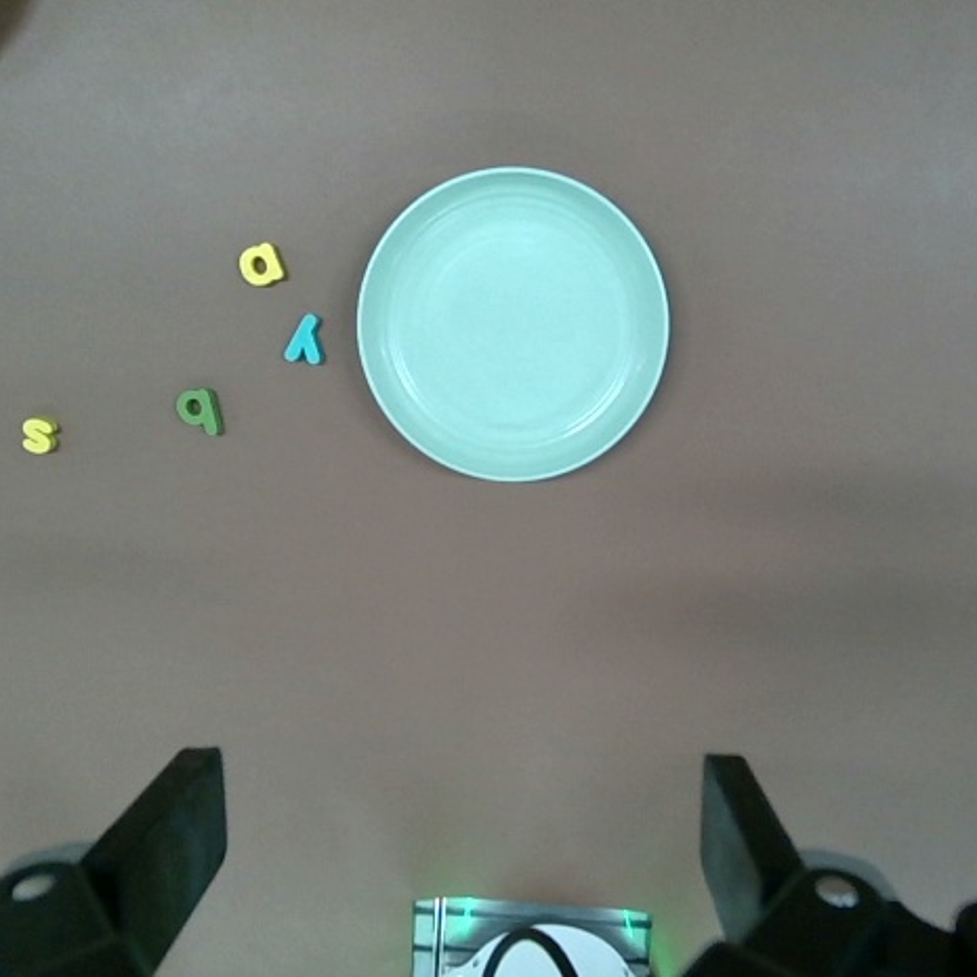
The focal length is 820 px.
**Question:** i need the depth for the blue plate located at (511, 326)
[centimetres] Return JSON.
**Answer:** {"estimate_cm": 54.0}

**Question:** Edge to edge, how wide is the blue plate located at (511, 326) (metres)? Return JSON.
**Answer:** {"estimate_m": 0.198}

